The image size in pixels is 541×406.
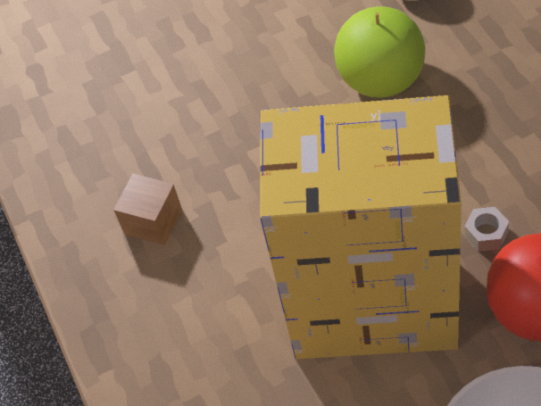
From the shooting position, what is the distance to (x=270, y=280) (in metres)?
0.774

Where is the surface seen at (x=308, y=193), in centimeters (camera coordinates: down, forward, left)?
(-0.5, 60.3, -2.0)

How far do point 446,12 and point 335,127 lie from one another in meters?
0.301

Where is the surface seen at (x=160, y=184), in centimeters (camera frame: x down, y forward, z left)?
(-1.3, 79.2, 7.6)

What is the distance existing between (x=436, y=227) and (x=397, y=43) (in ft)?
0.765

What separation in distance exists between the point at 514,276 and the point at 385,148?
5.33 inches

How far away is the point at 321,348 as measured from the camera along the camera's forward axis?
2.381 ft

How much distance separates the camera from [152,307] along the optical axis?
0.775m

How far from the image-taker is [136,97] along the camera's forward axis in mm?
880

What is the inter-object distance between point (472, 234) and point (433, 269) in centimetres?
12.4

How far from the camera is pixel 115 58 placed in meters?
0.905

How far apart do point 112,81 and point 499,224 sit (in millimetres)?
325

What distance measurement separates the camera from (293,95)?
0.862 metres

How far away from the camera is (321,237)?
2.019ft

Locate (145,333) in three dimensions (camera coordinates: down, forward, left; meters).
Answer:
(0.087, 0.764, 0.084)

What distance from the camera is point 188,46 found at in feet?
2.961

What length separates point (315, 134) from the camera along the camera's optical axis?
624mm
